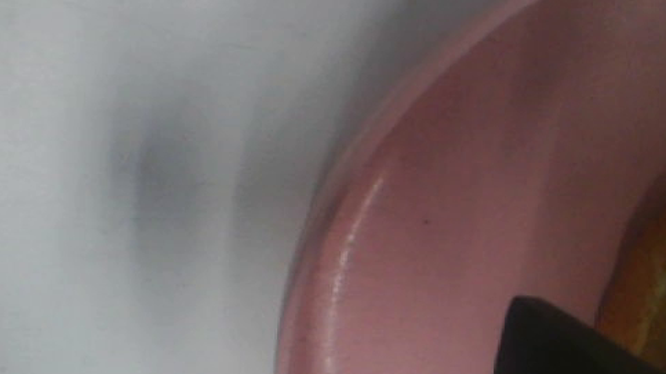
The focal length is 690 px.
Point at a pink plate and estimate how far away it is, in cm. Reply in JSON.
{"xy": [446, 280], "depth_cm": 18.4}
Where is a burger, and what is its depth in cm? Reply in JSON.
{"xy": [647, 291], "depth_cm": 18.0}
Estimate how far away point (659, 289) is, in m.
0.178
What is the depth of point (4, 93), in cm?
17.2
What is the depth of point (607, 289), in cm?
18.7
